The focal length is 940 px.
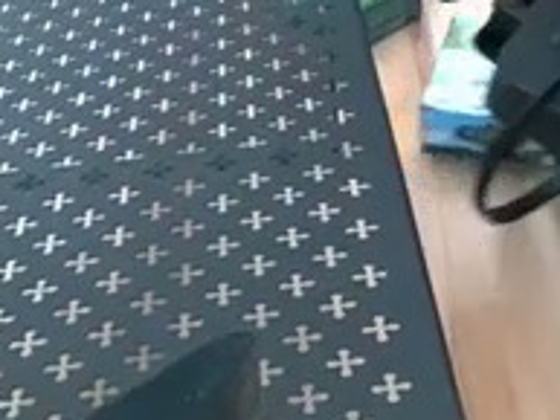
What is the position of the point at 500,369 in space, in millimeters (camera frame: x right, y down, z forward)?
(85, 61, 354)

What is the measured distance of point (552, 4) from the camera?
1.047 ft

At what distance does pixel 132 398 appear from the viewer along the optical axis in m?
0.090

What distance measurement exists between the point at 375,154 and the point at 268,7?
3.55 inches

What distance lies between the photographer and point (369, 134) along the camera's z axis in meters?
0.245

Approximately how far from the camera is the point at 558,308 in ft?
1.231

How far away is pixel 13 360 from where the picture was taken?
0.642 feet

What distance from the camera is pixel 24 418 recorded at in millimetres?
183

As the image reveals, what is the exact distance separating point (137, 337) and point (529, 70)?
6.92 inches

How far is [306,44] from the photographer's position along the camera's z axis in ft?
0.933

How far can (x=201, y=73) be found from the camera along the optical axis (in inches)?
10.87

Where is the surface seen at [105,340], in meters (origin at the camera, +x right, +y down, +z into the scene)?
(-0.035, 0.027, 0.197)

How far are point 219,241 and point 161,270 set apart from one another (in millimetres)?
15

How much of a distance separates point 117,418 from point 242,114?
0.590ft

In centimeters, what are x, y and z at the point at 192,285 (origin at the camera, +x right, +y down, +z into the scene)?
(-1.8, 1.6, 20.7)

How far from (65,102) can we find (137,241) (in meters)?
0.068

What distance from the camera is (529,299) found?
1.252 feet
